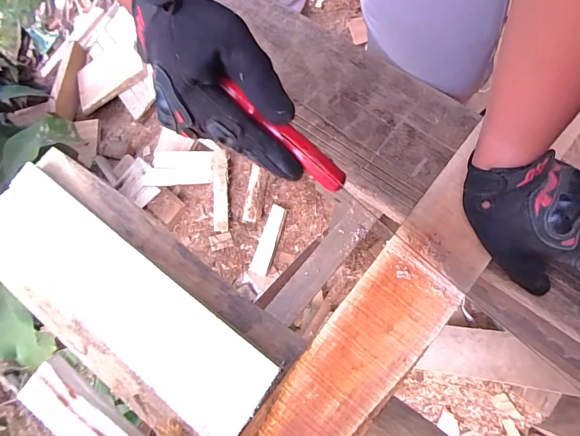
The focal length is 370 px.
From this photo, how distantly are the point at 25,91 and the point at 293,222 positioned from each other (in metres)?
0.926

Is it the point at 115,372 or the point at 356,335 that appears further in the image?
the point at 115,372

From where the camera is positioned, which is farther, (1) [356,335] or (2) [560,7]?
(1) [356,335]

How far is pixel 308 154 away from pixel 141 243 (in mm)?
251

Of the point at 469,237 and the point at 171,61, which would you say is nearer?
the point at 171,61

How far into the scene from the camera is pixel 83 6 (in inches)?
59.74

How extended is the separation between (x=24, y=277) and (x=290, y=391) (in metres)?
0.339

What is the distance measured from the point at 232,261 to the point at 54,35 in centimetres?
127.3

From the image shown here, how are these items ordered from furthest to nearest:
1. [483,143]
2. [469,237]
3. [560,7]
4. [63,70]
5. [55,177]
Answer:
[63,70] → [55,177] → [469,237] → [483,143] → [560,7]

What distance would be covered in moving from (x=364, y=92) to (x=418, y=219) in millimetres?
168

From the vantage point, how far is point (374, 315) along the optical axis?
35.2 centimetres

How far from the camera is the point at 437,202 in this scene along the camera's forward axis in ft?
1.234

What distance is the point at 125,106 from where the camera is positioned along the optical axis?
130.0 cm

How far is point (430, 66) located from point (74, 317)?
0.492 m

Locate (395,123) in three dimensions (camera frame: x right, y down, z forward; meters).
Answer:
(0.121, -0.109, 0.423)

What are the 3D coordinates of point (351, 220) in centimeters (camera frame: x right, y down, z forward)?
(7.1, 0.3, 42.7)

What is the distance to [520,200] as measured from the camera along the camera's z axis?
31.9cm

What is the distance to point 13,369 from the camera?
164.5cm

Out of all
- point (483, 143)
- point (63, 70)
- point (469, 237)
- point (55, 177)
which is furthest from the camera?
point (63, 70)

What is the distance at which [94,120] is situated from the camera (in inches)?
52.48

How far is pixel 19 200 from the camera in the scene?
1.472 ft

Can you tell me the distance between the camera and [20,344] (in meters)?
0.808

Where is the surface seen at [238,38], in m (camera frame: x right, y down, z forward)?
(-0.035, -0.123, 0.253)
